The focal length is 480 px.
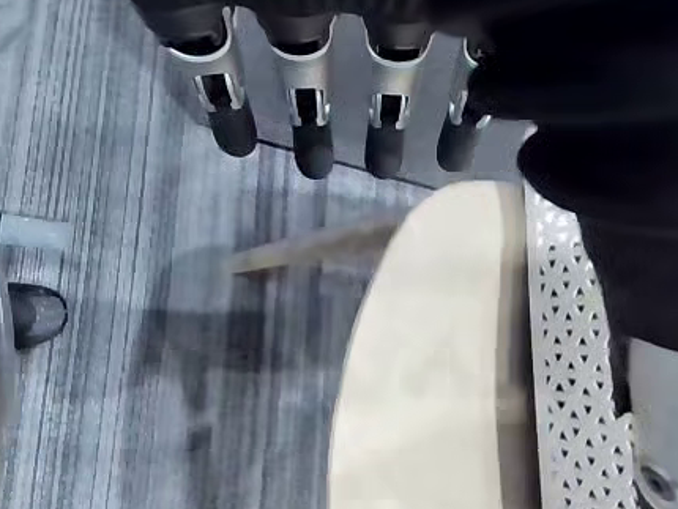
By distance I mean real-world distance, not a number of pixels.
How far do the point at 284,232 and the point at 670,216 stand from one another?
653 mm

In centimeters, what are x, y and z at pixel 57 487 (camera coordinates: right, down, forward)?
(-29.4, 24.8, 56.8)

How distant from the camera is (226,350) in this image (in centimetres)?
64.9

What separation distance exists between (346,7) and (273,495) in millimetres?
685

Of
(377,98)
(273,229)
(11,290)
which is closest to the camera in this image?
(377,98)

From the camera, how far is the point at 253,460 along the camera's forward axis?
649 mm

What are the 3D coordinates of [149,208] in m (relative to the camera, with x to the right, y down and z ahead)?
(-0.229, -0.057, 0.627)

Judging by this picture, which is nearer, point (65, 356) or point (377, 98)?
point (377, 98)

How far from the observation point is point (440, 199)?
0.922ft

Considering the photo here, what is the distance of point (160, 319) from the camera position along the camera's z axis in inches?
24.44

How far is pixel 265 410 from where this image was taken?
66.1 cm

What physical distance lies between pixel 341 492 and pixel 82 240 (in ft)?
1.561

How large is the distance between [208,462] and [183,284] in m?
0.222

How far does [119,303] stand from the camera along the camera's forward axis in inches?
23.81

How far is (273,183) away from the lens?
695 mm

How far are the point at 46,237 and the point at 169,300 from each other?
14.4 cm

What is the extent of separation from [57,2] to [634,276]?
0.726m

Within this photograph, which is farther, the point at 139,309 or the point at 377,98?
the point at 139,309

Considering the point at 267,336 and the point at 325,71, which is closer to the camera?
the point at 325,71

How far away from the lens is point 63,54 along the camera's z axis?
23.90 inches

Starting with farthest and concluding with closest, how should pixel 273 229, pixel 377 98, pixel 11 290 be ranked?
pixel 273 229, pixel 11 290, pixel 377 98

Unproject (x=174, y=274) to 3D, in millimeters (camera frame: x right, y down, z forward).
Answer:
(-201, 25, 632)

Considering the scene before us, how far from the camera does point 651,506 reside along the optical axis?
0.327 ft
